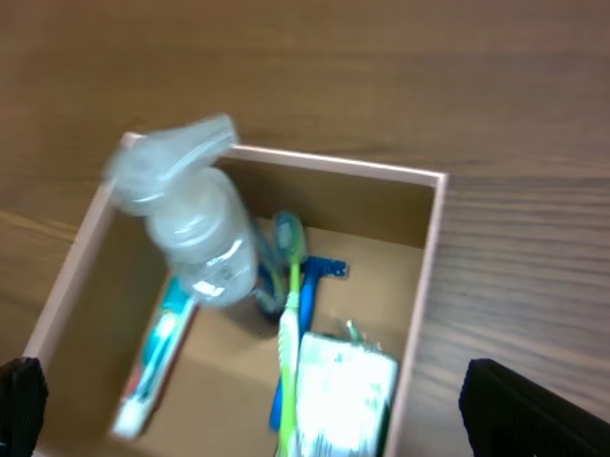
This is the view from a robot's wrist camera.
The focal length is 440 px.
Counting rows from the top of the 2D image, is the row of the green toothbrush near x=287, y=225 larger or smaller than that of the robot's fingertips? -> Smaller
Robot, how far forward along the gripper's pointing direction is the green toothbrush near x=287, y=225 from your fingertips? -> 197 mm
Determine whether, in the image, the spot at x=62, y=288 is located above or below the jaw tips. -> Above
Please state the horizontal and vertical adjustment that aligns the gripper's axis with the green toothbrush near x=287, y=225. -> Right by 26 mm and down by 52 mm
